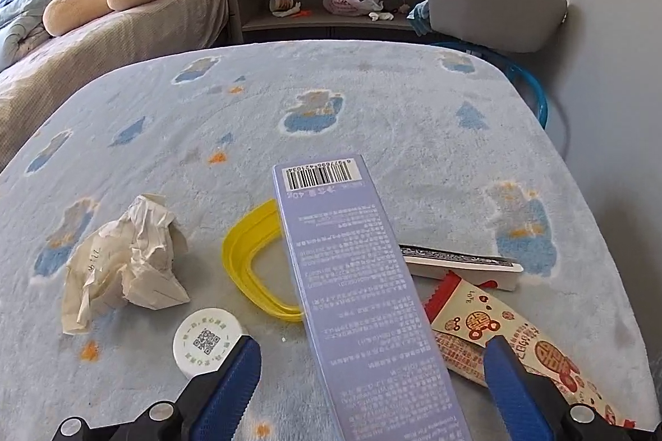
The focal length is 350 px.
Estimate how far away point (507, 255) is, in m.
0.201
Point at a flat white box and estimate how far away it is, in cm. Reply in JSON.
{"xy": [460, 265], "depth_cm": 17.8}
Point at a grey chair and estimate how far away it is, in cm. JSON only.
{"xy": [494, 7], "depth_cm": 60.4}
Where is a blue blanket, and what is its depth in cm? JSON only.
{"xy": [371, 113], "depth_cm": 29.2}
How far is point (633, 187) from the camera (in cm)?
50.2
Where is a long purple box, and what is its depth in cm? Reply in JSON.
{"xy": [365, 326], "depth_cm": 12.2}
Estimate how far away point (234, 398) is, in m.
0.089
